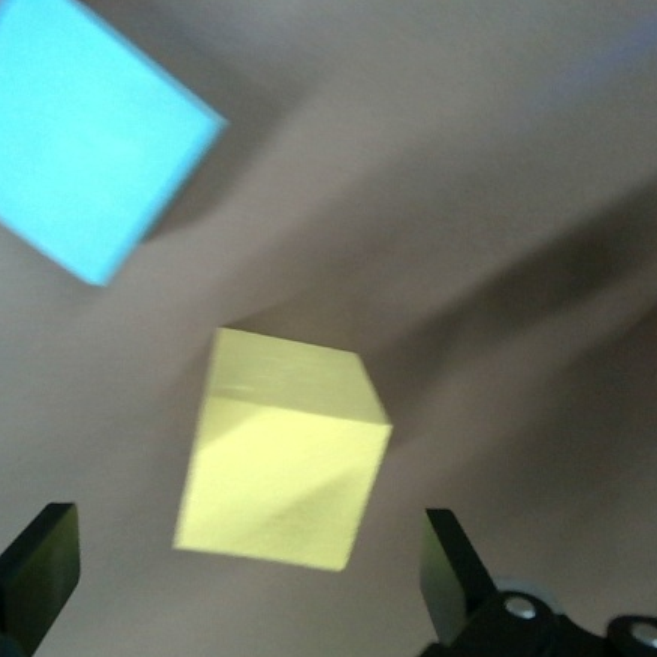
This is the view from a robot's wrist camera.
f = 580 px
> Which direction would be a mistaken instruction for sliding from the light blue cube at pixel (x=57, y=127) over to the yellow block at pixel (x=293, y=424) in this image, left or right?
left
> If the picture were rotated 270 degrees clockwise, would the light blue cube at pixel (x=57, y=127) appear below or above the yellow block at pixel (x=293, y=424)?
below
